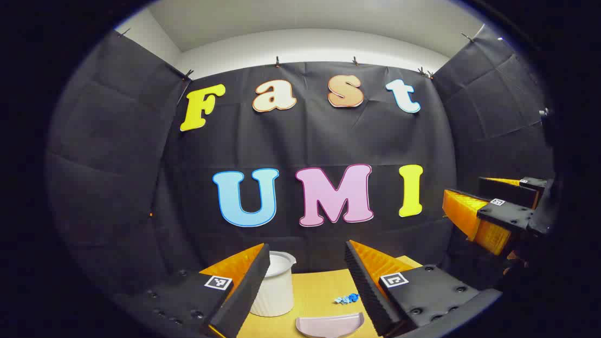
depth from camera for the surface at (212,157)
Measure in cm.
74.7 centimetres

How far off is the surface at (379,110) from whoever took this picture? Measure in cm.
76.0 centimetres

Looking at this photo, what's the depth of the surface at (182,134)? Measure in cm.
76.5 centimetres

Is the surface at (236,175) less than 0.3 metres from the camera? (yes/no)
no

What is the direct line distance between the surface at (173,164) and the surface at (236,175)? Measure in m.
0.393 metres

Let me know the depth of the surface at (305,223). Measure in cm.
69.0 centimetres

